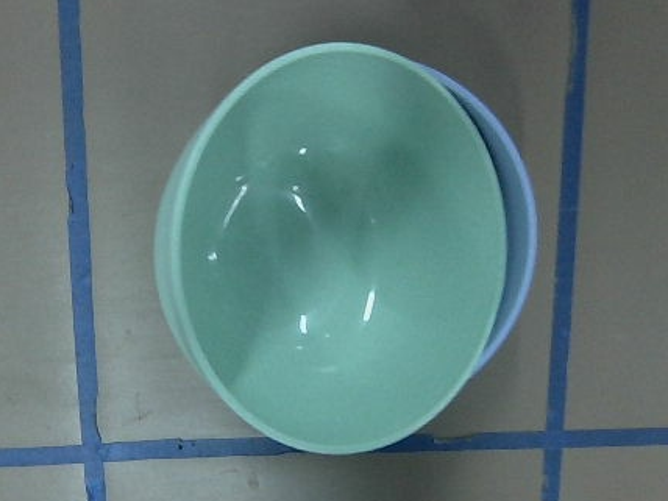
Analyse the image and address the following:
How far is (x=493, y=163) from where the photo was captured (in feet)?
1.003

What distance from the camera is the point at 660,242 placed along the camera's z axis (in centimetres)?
37.8

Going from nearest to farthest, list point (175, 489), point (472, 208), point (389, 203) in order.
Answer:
point (472, 208) < point (389, 203) < point (175, 489)

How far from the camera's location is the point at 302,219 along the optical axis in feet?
1.142

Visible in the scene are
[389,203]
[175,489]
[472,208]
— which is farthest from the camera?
[175,489]

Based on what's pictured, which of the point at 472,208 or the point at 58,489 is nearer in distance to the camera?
the point at 472,208

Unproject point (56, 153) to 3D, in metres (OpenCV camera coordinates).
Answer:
(-0.133, -0.046, 0.345)

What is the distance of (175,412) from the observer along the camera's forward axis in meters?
0.364

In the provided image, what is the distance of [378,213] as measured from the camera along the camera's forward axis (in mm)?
349

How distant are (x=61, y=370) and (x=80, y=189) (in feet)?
0.300

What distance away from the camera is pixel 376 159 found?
0.341m

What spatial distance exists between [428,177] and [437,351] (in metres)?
0.078

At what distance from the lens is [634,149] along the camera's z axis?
1.219 ft

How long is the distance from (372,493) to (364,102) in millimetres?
203

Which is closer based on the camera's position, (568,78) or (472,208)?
(472,208)

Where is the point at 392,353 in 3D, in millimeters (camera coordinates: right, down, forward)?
(26, 47, 327)

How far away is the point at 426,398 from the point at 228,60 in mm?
182

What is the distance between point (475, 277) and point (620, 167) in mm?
111

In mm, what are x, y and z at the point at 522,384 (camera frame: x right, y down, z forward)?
(98, 70, 380)

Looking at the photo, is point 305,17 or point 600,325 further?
point 600,325

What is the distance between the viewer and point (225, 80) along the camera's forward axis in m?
0.348

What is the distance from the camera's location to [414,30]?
35.5 cm

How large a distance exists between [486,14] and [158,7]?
15.6cm
